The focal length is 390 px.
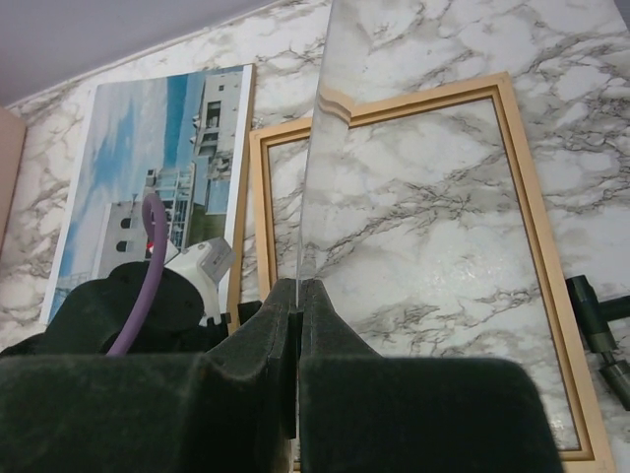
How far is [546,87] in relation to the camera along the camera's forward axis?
0.465 metres

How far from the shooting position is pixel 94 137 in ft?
2.049

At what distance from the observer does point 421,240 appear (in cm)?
45.9

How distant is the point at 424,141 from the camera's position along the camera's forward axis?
0.487 meters

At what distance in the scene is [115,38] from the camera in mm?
626

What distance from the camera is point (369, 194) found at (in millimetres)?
489

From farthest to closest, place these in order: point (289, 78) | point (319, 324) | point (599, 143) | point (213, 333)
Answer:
point (289, 78) → point (599, 143) → point (213, 333) → point (319, 324)

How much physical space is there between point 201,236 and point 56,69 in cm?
43.1

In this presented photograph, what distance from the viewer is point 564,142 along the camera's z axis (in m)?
0.445

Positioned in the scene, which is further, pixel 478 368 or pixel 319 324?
pixel 319 324

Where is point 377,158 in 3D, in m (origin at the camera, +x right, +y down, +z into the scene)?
(0.077, -0.103, 0.497)

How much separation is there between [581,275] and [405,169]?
0.223 metres

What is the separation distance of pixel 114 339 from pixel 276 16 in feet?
1.868

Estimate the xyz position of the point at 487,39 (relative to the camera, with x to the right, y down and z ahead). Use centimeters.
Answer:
(22.2, -25.9, 49.9)

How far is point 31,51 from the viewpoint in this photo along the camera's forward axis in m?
0.619

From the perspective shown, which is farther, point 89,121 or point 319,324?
point 89,121

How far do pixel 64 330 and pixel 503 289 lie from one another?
406 mm
